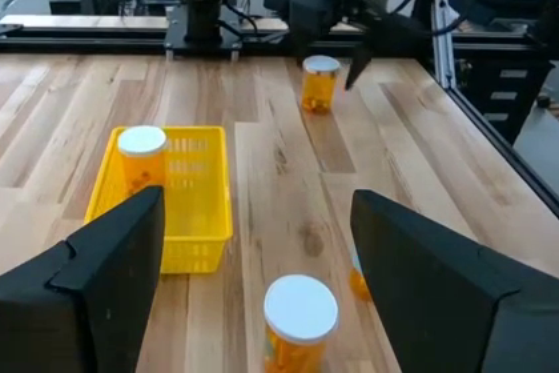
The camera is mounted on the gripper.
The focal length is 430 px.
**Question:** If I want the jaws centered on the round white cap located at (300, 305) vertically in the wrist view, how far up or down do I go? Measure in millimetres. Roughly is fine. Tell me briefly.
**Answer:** About 133 millimeters down.

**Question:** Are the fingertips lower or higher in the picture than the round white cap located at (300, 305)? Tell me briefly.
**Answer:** The fingertips are higher in the picture.

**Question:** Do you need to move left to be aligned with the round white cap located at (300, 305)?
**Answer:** no

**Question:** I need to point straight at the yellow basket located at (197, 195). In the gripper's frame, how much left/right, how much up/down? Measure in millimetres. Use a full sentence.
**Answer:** It's 39 millimeters to the left and 150 millimeters down in the gripper's frame.

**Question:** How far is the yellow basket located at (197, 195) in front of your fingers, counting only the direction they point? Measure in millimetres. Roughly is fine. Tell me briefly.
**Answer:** About 296 millimeters.

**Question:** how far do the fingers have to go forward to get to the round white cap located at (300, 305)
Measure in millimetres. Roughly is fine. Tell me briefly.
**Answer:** 118 millimeters along the approach axis.

